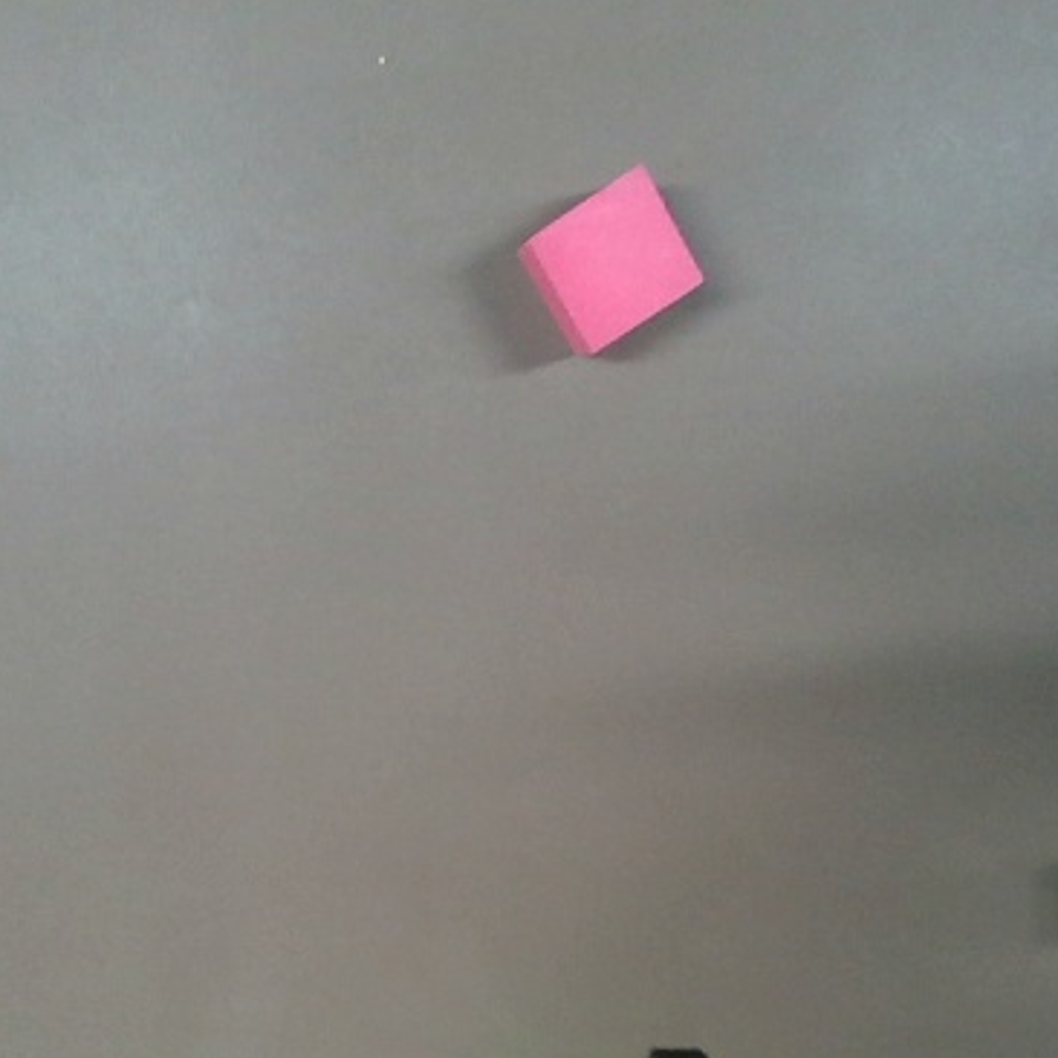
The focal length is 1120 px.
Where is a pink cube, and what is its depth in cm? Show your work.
Position in the image: (605, 264)
Edge pixels: (547, 304), (674, 222)
Span in pixels = √((674 − 547)² + (304 − 222)²) = 151 px
Physical span ≈ 6.5 cm
Depth = focal length × physical span ÷ span in pixels = 1120 × 6.5 ÷ 151 = 48.2 cm
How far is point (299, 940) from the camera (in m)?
0.67
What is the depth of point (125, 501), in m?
0.60
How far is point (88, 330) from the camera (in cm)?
57.9
